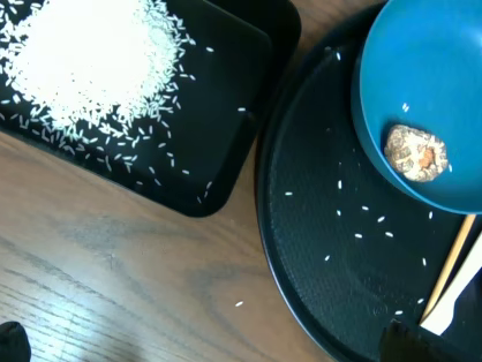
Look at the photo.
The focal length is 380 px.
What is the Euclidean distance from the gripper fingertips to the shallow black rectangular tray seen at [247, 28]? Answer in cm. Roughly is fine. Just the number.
30
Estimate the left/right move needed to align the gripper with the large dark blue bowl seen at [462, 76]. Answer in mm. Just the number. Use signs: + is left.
-241
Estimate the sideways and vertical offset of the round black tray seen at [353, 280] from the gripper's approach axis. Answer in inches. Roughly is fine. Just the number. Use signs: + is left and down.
[-5, 5]
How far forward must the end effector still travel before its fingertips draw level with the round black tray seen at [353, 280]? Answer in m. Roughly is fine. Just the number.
0.20
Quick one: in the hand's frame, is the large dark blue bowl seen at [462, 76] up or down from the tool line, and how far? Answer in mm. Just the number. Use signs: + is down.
-30
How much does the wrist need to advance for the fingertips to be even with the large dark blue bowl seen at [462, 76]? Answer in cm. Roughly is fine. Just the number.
30
